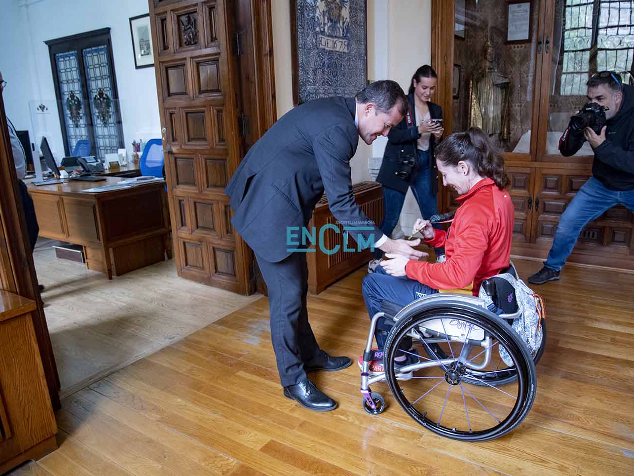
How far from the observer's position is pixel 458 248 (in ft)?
5.30

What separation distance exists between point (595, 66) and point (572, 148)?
1.15 metres

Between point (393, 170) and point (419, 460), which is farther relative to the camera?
point (393, 170)

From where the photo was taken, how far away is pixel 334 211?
5.70ft

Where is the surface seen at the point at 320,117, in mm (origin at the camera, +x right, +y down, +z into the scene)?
(15, -437, 1729)

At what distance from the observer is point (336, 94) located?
3.52 m

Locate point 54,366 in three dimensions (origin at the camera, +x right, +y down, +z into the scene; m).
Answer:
(-1.13, 0.55, 2.08)

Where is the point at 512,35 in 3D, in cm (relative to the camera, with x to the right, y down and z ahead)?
(160, -166, 385)

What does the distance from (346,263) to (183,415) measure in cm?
179

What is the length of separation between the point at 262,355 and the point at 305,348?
346mm

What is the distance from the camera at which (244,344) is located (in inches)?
101

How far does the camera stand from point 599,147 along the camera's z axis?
2687 millimetres

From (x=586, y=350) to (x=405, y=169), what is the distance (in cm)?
146

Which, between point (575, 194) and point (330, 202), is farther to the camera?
point (575, 194)

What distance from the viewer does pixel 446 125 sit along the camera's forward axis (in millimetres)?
3920

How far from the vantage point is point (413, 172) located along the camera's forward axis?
314cm

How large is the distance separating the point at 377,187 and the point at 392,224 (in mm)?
546

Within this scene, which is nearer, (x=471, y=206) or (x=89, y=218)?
(x=471, y=206)

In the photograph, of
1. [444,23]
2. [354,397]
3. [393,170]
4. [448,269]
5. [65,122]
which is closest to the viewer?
[448,269]

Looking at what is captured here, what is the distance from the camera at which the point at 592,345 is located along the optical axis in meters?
2.40

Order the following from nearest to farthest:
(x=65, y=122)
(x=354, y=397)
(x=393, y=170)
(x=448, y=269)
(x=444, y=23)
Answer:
(x=448, y=269) → (x=354, y=397) → (x=393, y=170) → (x=444, y=23) → (x=65, y=122)

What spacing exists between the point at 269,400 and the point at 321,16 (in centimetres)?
257

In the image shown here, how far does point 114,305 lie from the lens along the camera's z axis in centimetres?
320
